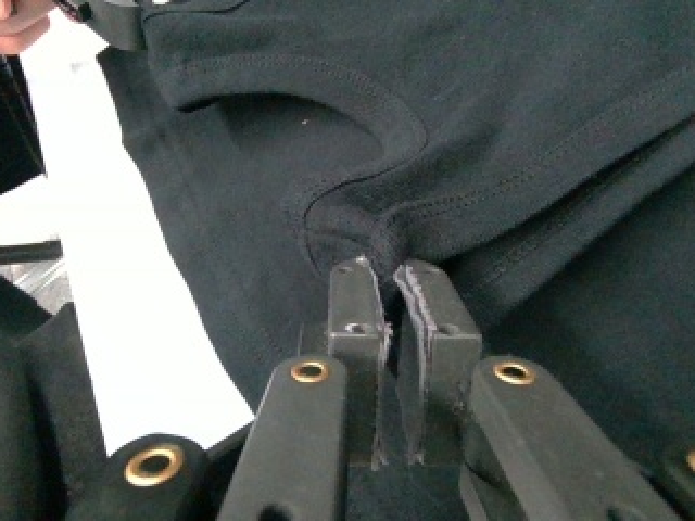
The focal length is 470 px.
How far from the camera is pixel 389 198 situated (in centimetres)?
13.9

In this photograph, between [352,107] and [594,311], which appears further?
[352,107]

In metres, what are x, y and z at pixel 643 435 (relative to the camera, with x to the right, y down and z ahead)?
(0.054, 0.032, 0.087)

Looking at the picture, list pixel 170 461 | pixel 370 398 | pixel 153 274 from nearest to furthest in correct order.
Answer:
pixel 170 461 → pixel 370 398 → pixel 153 274

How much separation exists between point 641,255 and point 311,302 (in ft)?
0.291

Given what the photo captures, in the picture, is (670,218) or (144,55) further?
(144,55)

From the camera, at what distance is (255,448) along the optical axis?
55mm

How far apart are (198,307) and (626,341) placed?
0.136 m

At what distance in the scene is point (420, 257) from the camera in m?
0.120

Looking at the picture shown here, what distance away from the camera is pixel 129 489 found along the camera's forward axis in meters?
0.052

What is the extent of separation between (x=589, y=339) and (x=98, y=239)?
209mm

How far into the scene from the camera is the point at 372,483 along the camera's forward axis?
0.103m

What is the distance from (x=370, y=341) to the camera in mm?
76

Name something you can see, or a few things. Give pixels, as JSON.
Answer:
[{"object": "shirt", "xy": [580, 131]}]

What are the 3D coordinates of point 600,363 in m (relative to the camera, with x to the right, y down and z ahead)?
(0.050, 0.020, 0.094)

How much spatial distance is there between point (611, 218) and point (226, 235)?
132mm

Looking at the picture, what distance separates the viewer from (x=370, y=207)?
14.1 cm

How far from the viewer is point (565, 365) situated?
0.096 metres
